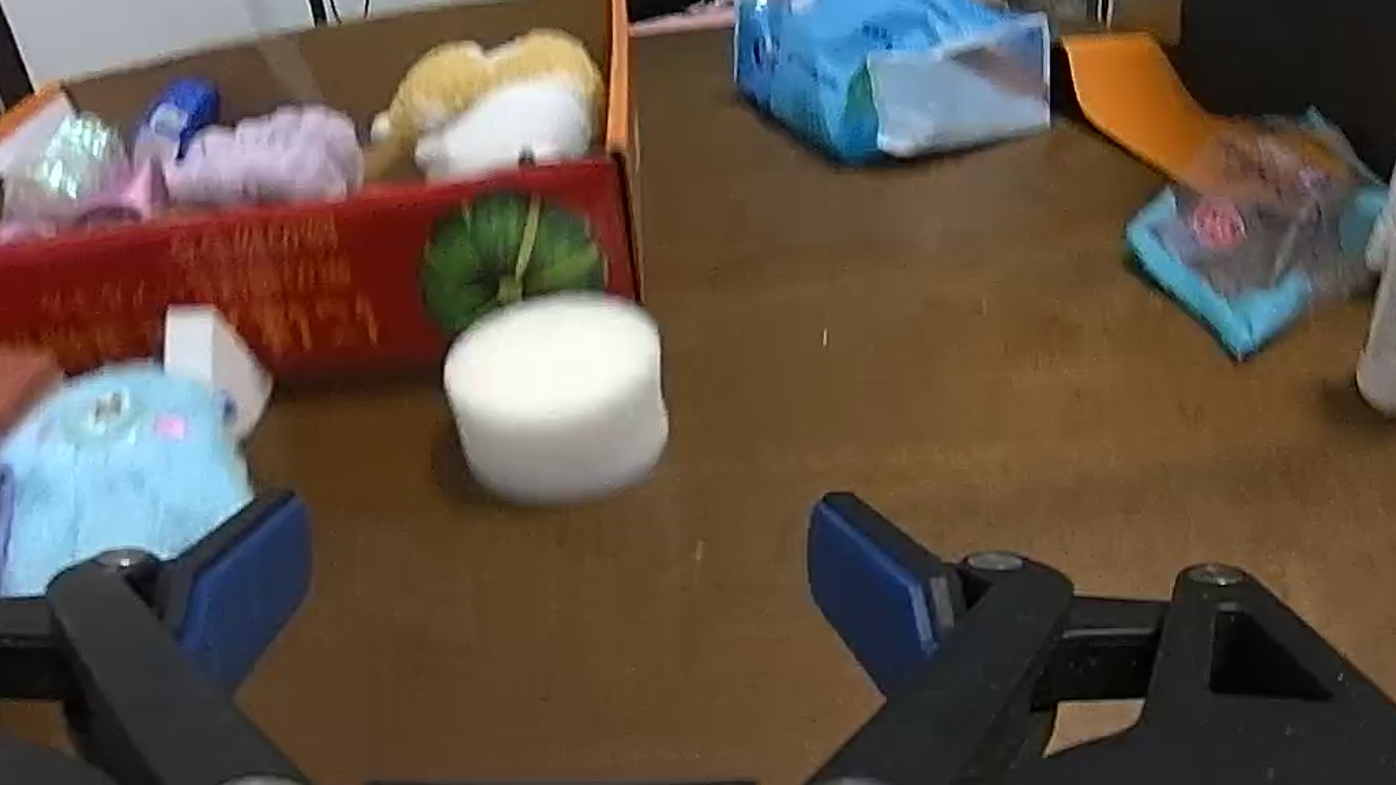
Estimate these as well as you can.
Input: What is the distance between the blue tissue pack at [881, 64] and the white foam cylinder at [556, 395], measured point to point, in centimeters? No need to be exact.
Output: About 22 centimeters
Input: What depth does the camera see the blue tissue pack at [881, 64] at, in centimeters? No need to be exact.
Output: About 39 centimeters
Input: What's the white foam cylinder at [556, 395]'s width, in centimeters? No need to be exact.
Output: About 6 centimeters
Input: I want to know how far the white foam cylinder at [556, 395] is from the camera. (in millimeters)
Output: About 260 millimeters
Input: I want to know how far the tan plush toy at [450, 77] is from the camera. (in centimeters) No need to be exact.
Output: About 45 centimeters
